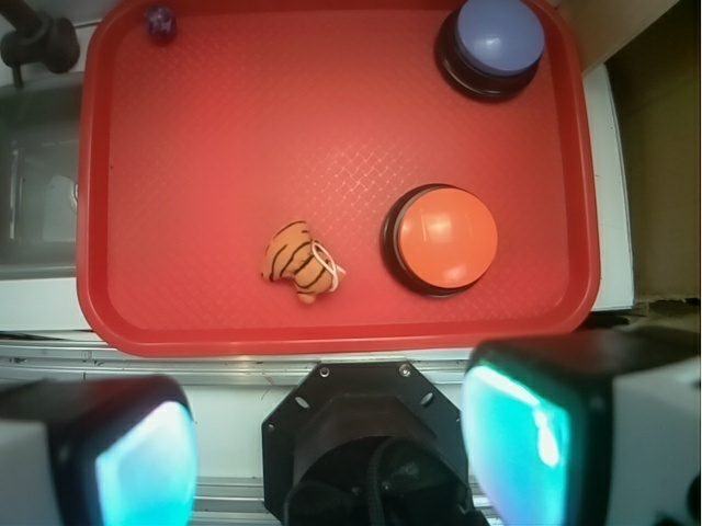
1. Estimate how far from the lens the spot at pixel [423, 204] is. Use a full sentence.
The camera is separated from the spot at pixel [423, 204] by 25.7 cm.
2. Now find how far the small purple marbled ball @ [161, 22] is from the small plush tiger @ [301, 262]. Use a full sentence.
The Euclidean distance from the small plush tiger @ [301, 262] to the small purple marbled ball @ [161, 22] measures 23.2 cm.
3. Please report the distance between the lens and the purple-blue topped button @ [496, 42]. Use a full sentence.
The image puts the purple-blue topped button @ [496, 42] at a depth of 26.8 cm.
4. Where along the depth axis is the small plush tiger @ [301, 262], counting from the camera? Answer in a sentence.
The distance between the camera and the small plush tiger @ [301, 262] comes out to 25.2 cm.
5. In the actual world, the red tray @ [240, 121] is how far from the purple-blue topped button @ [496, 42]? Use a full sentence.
The distance of the red tray @ [240, 121] from the purple-blue topped button @ [496, 42] is about 21.0 cm.
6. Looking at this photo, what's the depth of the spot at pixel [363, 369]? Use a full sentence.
The image puts the spot at pixel [363, 369] at a depth of 26.9 cm.
